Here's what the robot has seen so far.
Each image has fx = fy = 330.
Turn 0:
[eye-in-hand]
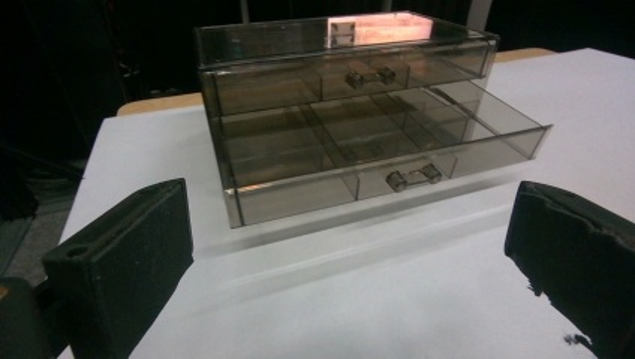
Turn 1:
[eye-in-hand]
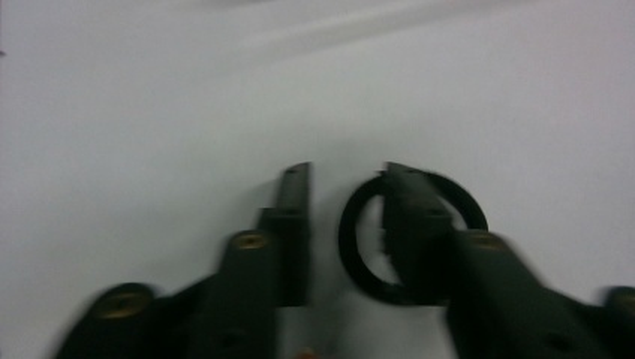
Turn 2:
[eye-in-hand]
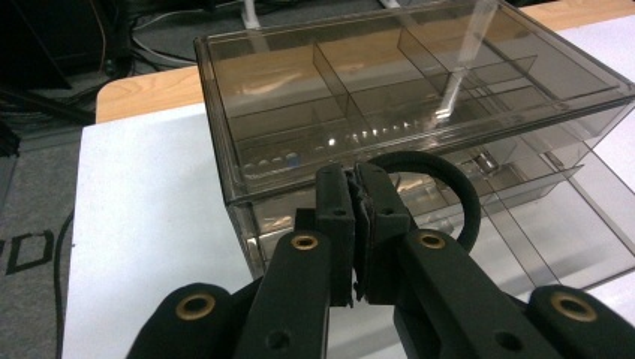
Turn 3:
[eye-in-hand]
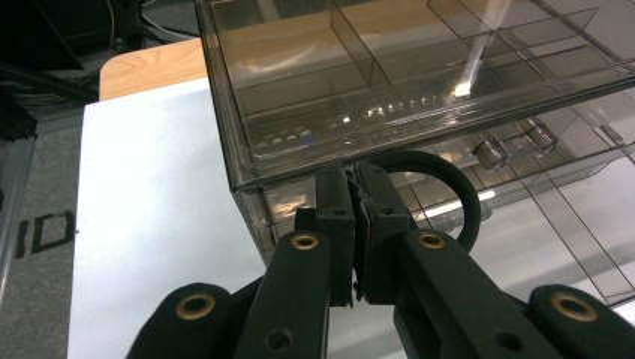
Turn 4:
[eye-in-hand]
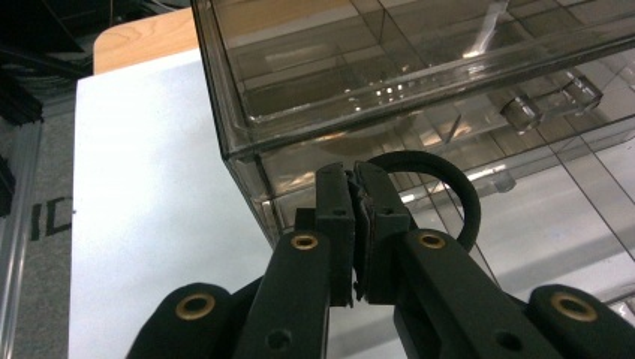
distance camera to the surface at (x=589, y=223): 183 millimeters
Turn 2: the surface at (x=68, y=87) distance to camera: 1207 millimeters
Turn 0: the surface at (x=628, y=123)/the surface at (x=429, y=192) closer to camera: the surface at (x=429, y=192)
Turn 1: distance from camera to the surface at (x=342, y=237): 101 millimeters
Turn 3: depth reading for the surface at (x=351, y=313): 182 millimeters
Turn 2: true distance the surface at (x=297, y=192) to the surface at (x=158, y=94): 291 millimeters
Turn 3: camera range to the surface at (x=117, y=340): 178 millimeters
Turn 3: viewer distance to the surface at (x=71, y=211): 933 millimeters
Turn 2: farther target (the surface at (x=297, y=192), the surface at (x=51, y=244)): the surface at (x=51, y=244)
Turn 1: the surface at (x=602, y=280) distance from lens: 110 millimeters
